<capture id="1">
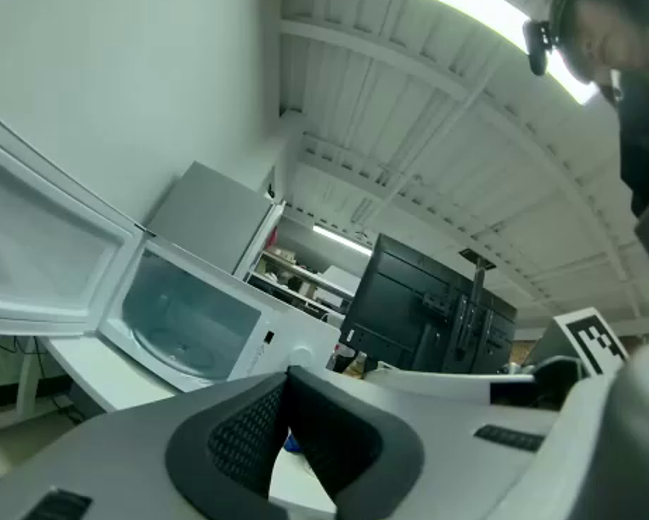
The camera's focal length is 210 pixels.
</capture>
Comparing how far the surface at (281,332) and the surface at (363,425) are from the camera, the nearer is the surface at (363,425).
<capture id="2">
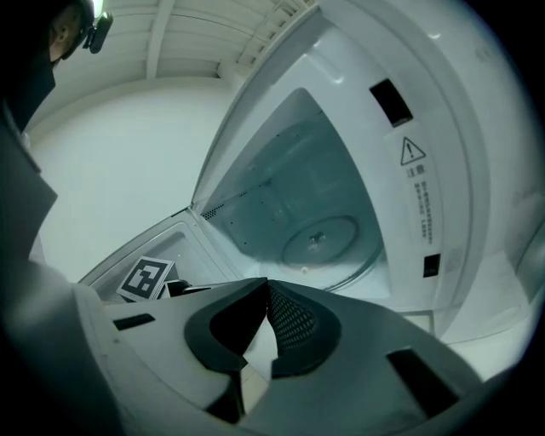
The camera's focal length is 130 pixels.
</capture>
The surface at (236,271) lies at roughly 10.4 in from the camera.
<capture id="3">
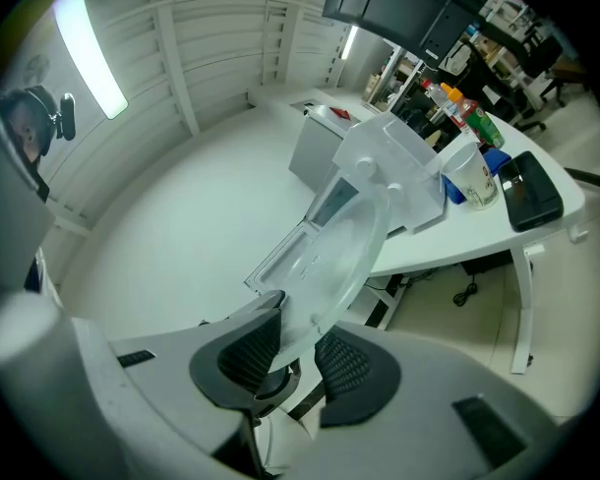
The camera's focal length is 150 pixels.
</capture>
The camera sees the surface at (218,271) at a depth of 41.0 in.
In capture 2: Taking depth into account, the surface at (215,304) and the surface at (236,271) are 8.6 in apart.
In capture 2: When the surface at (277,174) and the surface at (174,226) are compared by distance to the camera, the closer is the surface at (174,226).
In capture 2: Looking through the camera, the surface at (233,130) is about 3.7 in away.
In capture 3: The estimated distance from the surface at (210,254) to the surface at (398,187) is 48.7 in.
